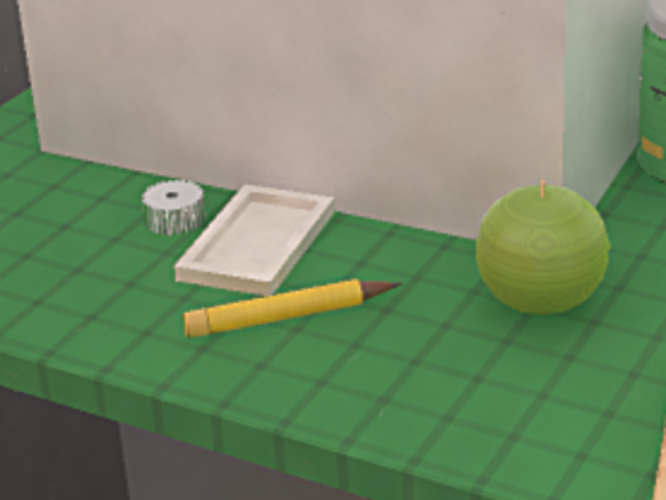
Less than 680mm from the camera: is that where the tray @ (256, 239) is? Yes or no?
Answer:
No.
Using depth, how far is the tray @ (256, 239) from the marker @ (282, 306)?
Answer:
97mm.
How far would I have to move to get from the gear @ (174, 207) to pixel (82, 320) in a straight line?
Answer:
112mm.
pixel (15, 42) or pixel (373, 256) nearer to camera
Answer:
Pixel (373, 256).
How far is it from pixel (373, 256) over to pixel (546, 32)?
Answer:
193mm.
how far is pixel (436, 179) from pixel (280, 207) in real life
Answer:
117mm.
